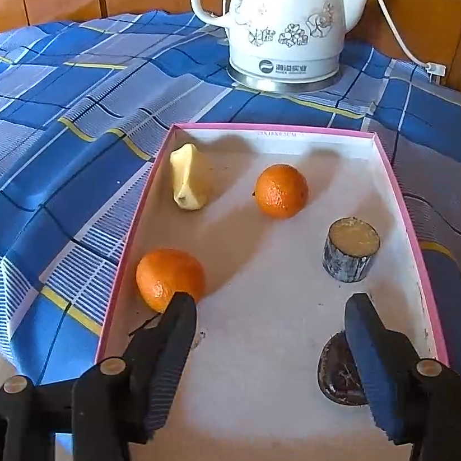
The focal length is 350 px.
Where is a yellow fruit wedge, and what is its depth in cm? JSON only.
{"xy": [189, 166], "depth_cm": 24.6}
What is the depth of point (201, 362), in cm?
18.3
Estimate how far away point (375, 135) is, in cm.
29.4
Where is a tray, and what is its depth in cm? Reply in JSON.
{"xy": [254, 456], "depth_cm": 14.7}
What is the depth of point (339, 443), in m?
0.152
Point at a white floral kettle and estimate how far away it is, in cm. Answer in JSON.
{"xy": [288, 19], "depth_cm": 33.8}
